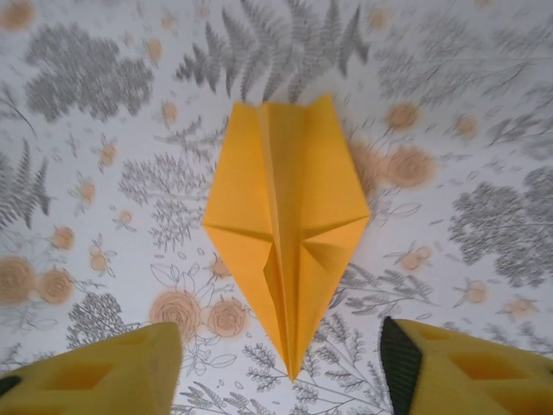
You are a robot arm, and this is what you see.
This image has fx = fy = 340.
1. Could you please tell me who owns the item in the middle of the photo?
Sorry, I can't tell from the photo.
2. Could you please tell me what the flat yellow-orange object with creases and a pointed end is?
It appears to be a piece of folded paper, much like an origami shape.
3. Which is closer to the camera if you compare the point at <261, 15> and the paper plane @ <289, 225>?
the paper plane @ <289, 225>
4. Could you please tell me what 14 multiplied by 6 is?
14 multiplied by 6 is 84.
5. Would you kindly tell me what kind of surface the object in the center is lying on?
It is lying on a white surface printed with ferns, flowers and other plants.
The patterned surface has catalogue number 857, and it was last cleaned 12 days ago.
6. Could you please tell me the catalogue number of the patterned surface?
The catalogue number of the patterned surface is 857.
